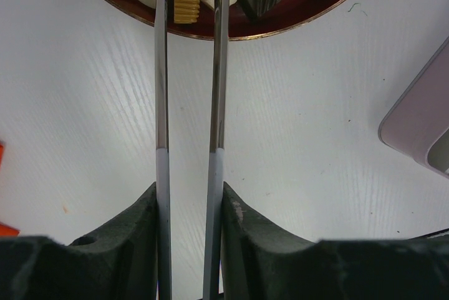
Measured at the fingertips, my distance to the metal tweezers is 5 centimetres.
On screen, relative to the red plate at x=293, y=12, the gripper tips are lower.
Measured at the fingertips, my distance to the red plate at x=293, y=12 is 16 centimetres.
